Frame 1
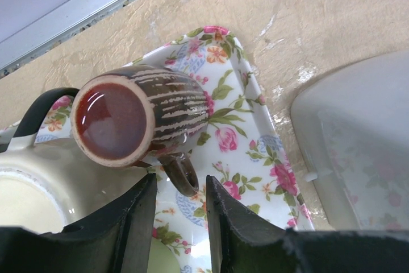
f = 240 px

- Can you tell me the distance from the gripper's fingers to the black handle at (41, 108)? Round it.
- 9 cm.
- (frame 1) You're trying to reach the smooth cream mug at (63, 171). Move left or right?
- Left.
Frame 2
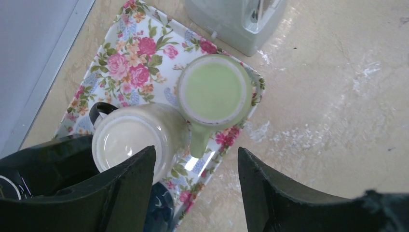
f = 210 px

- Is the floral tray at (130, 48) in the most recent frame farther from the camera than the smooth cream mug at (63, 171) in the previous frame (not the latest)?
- Yes.
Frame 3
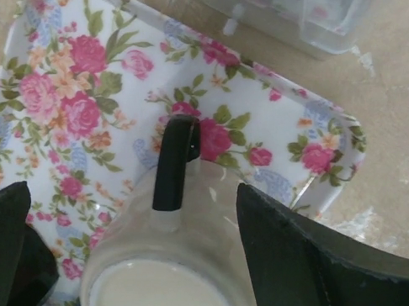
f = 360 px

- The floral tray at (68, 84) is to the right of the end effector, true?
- No.
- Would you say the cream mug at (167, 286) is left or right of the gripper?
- Right.
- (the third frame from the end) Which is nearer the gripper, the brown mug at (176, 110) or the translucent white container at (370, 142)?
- The brown mug.
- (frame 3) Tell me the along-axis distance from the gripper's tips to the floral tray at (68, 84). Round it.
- 10 cm.
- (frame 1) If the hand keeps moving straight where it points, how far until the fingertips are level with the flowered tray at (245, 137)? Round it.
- 4 cm.
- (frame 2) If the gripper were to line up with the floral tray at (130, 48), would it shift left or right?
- Left.
